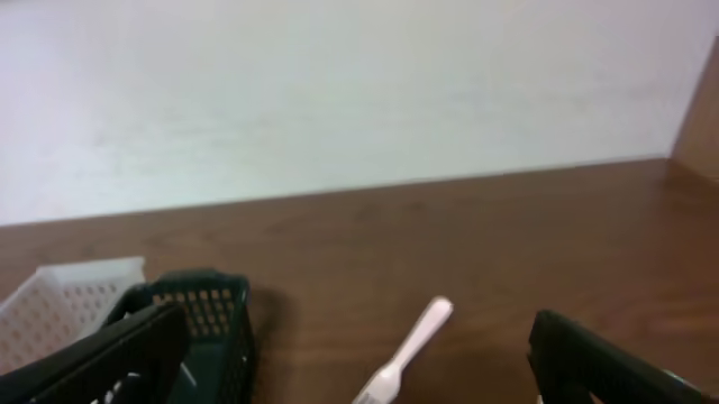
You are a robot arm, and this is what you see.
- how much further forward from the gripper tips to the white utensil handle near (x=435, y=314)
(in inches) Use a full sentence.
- The fingertips would draw level with the white utensil handle near (x=435, y=314) after a forward move of 9.1 inches.
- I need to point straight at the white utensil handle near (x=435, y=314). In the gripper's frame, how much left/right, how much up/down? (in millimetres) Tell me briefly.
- It's 83 millimetres right and 201 millimetres down.
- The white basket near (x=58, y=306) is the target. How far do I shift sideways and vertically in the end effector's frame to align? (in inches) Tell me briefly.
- It's 12.8 inches left and 7.7 inches down.
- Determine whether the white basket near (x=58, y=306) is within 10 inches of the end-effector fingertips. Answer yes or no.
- no
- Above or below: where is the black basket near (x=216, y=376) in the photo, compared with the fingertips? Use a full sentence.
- In the photo, the black basket near (x=216, y=376) is below the fingertips.
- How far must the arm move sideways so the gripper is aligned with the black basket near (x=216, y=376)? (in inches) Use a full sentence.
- For the fingers to line up with the black basket near (x=216, y=376), the hand should shift 4.0 inches left.
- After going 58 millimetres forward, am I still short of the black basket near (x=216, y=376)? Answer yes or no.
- yes
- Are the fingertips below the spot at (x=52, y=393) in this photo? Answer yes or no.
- No.
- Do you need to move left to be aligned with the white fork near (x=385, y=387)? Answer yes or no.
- no
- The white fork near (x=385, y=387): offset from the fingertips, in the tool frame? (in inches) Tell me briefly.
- Move 1.0 inches right, 8.6 inches down and 6.1 inches forward.
